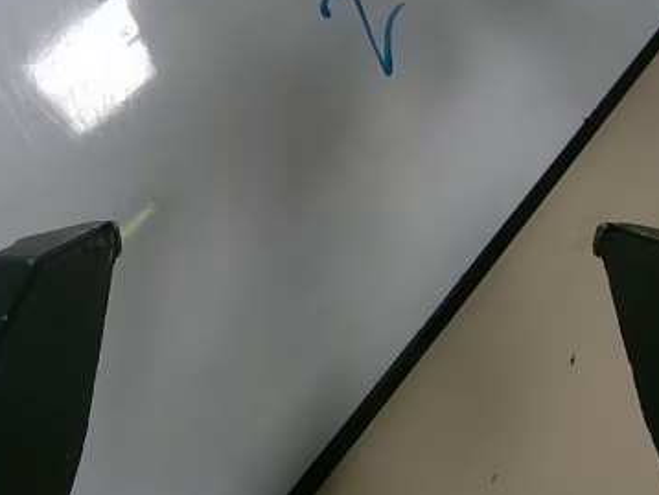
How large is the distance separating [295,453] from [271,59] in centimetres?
8.7

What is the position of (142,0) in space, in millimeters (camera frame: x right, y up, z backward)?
(-41, 54, -152)

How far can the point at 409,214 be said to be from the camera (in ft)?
0.580

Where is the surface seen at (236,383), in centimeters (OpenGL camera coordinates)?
(-2.0, -2.8, -15.5)

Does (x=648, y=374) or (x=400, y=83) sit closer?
(x=648, y=374)

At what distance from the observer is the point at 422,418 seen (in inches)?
6.70

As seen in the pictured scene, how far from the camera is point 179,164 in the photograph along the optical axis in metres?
0.153

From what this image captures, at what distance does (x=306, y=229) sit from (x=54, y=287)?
9.0 centimetres

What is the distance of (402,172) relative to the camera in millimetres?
177

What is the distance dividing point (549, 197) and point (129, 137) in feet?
0.363

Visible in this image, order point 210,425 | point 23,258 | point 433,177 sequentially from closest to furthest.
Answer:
point 23,258
point 210,425
point 433,177

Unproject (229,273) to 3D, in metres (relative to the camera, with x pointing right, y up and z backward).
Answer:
(-0.021, -0.005, -0.156)

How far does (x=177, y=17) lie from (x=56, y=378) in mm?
101

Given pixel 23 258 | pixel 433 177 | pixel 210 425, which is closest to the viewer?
pixel 23 258

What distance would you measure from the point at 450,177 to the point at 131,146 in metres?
0.079

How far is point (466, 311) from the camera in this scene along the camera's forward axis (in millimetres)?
180

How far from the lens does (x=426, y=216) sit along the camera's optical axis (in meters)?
0.179

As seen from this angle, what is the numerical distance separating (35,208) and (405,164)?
0.086m

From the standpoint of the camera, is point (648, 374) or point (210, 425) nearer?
point (648, 374)

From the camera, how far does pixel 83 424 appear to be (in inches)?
3.53

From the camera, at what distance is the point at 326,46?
170mm

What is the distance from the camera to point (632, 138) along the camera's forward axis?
0.208 metres

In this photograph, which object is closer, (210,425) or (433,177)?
(210,425)
